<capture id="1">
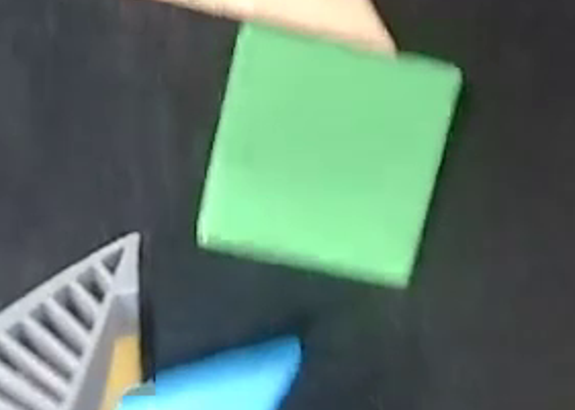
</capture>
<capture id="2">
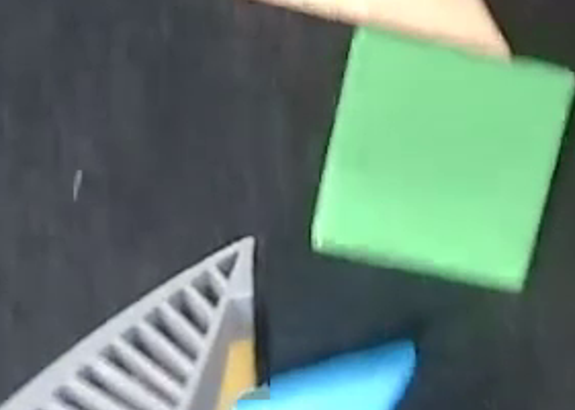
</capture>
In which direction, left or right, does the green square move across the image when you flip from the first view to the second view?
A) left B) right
B)
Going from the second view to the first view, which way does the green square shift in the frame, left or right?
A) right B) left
B)
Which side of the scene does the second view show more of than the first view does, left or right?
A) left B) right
A)
